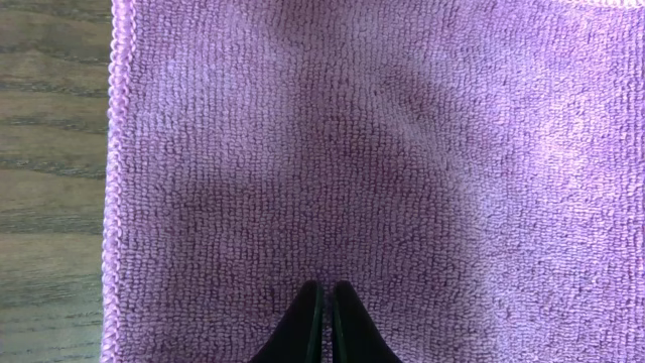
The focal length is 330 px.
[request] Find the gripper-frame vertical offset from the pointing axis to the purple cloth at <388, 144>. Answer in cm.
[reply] You'd move 3.7 cm up.
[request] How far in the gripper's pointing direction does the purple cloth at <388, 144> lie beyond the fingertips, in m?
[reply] That'd be 0.027 m.
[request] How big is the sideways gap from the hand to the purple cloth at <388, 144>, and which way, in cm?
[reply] 2.1 cm right, roughly.
